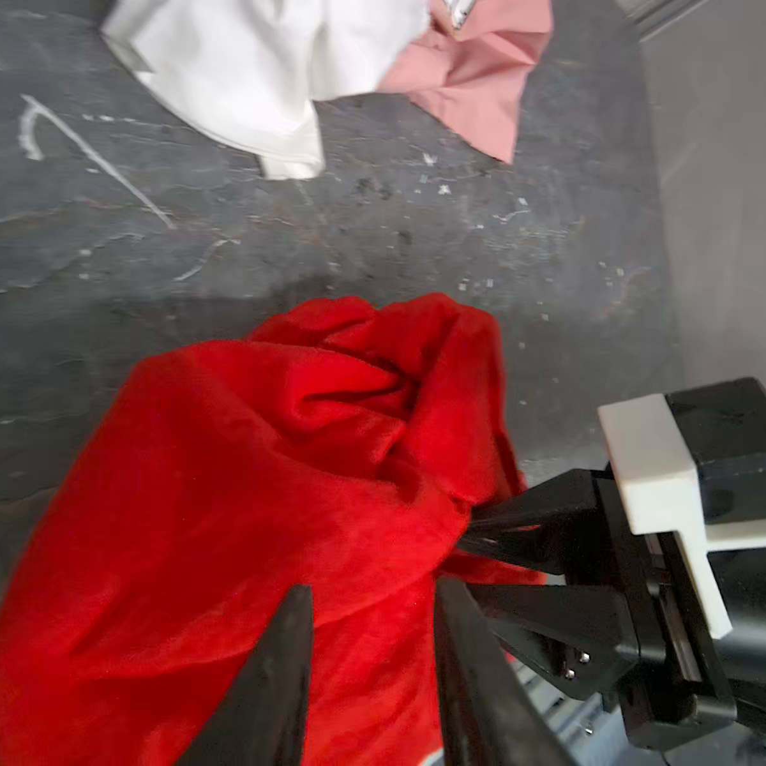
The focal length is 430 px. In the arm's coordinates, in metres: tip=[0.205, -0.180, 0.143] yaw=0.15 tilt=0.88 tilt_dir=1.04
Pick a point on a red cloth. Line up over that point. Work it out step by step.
Red cloth: at (190, 480)
Going straight down, the gripper lands at: (275, 567)
Offset right in the image: about -0.021 m
Offset up in the image: about 0.024 m
Image right, in the arm's axes = (cos(yaw), sin(yaw)) = (cos(0.15), sin(0.15)) = (0.989, 0.149)
Image up, in the arm's axes = (-sin(yaw), cos(yaw)) = (-0.149, 0.989)
Move = offset right * image right + offset up * image up = -0.021 * (0.989, 0.149) + 0.024 * (-0.149, 0.989) = (-0.024, 0.021) m
New position = tip + move = (0.205, -0.180) + (-0.024, 0.021) = (0.181, -0.159) m
Length of the move = sqrt((-0.024)^2 + 0.021^2) = 0.032 m
Lined up already (within 0.02 m)? 0.032 >= 0.02, so no
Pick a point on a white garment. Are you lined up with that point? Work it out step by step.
White garment: at (237, 62)
Going straight down, the gripper lands at: (275, 567)
Offset right in the image: about -0.001 m
Offset up in the image: about 0.214 m
Image right, in the arm's axes = (cos(yaw), sin(yaw)) = (cos(0.15), sin(0.15)) = (0.989, 0.149)
Image up, in the arm's axes = (-sin(yaw), cos(yaw)) = (-0.149, 0.989)
Move = offset right * image right + offset up * image up = -0.001 * (0.989, 0.149) + 0.214 * (-0.149, 0.989) = (-0.033, 0.211) m
New position = tip + move = (0.205, -0.180) + (-0.033, 0.211) = (0.172, 0.031) m
Length of the move = sqrt((-0.033)^2 + 0.211^2) = 0.214 m
Lined up (within 0.02 m)? 0.214 >= 0.02, so no
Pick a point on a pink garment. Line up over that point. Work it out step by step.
Pink garment: at (462, 73)
Going straight down, the gripper lands at: (275, 567)
Offset right in the image: about 0.171 m
Offset up in the image: about 0.302 m
Image right, in the arm's axes = (cos(yaw), sin(yaw)) = (cos(0.15), sin(0.15)) = (0.989, 0.149)
Image up, in the arm's axes = (-sin(yaw), cos(yaw)) = (-0.149, 0.989)
Move = offset right * image right + offset up * image up = 0.171 * (0.989, 0.149) + 0.302 * (-0.149, 0.989) = (0.124, 0.324) m
New position = tip + move = (0.205, -0.180) + (0.124, 0.324) = (0.329, 0.144) m
Length of the move = sqrt(0.124^2 + 0.324^2) = 0.347 m
Lined up already (within 0.02 m)? 0.347 >= 0.02, so no
